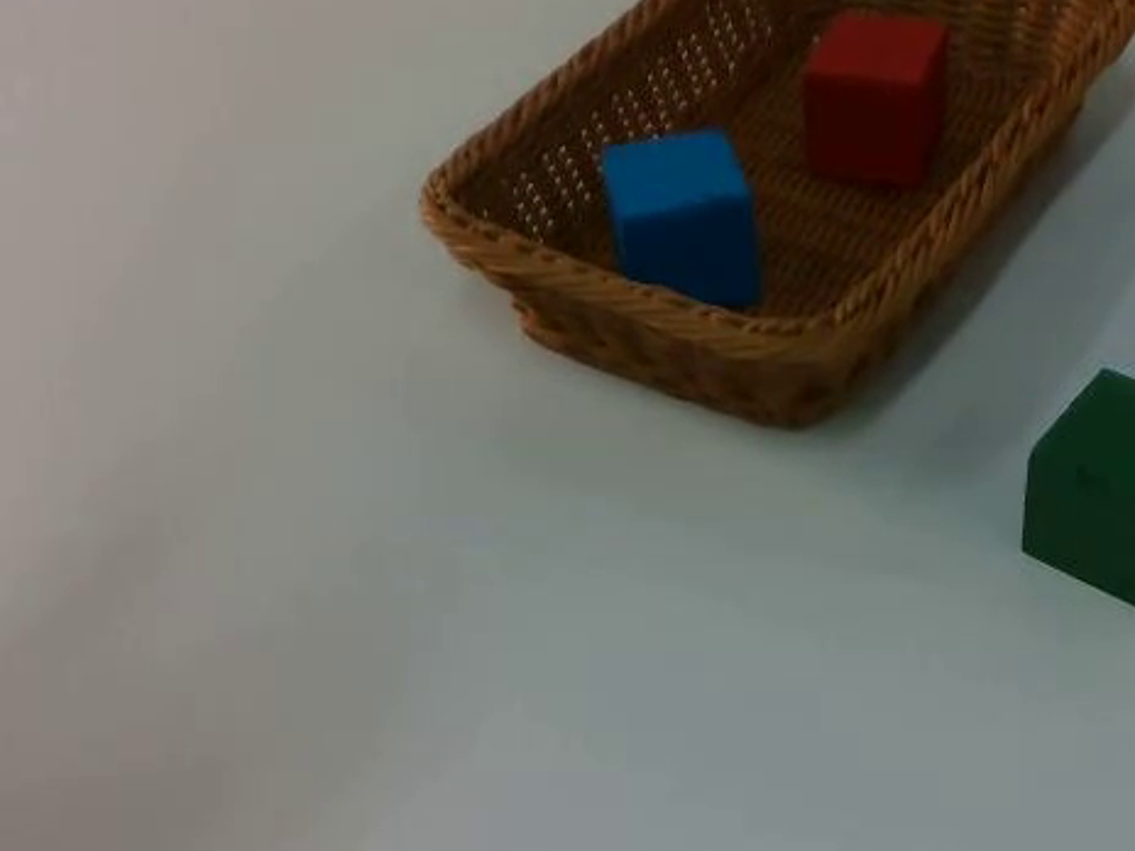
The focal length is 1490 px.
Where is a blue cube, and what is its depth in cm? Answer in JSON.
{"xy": [681, 206], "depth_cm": 55.0}
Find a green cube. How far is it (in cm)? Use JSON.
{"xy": [1128, 475], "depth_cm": 46.7}
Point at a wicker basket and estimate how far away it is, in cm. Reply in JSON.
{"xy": [710, 47], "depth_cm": 67.4}
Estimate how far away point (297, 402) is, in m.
0.587
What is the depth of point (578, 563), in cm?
52.2
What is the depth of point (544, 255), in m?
0.534
